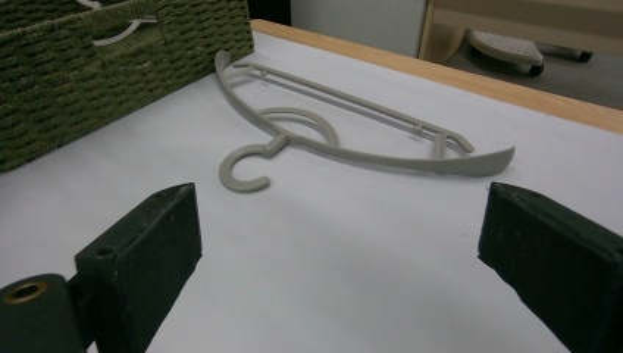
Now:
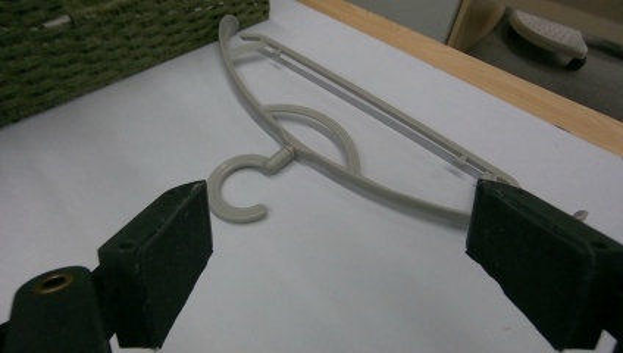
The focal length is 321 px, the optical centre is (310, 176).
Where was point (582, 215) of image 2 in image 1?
[511, 150]
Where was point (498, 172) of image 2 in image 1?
[448, 132]
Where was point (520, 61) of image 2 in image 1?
[486, 74]
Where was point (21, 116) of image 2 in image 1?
[64, 142]
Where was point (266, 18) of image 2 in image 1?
[252, 51]
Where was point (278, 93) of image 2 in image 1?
[268, 102]
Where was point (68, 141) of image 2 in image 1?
[104, 155]
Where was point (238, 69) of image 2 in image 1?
[235, 89]
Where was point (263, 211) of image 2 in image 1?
[267, 180]
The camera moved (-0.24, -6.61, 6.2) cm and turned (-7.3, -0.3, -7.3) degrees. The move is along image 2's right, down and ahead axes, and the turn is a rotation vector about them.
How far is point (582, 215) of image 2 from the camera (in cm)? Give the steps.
In image 1: (511, 150)
Lens distortion: small
Without the rotation = (511, 150) rotated by (7.3, 0.3, 7.3) degrees = (520, 135)
Parallax in y = 135 - 215 = -80 px
Pixels from centre = 135 - 176 = -41 px
Depth = (focal length * move down - pixels from centre * move ahead) / parallax = (321 * (-6.61) - (-41) * 6.2) / (-80) = (-2121.81 - (-254.2)) / (-80) = -1867.61 / (-80) = 23.3 cm
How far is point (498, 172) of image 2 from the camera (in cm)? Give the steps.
In image 1: (448, 132)
Lens distortion: small
Without the rotation = (448, 132) rotated by (7.3, 0.3, 7.3) degrees = (460, 108)
Parallax in y = 108 - 172 = -64 px
Pixels from centre = 108 - 176 = -68 px
Depth = (focal length * move down - pixels from centre * move ahead) / parallax = (321 * (-6.61) - (-68) * 6.2) / (-64) = (-2121.81 - (-421.6)) / (-64) = -1700.21 / (-64) = 26.6 cm
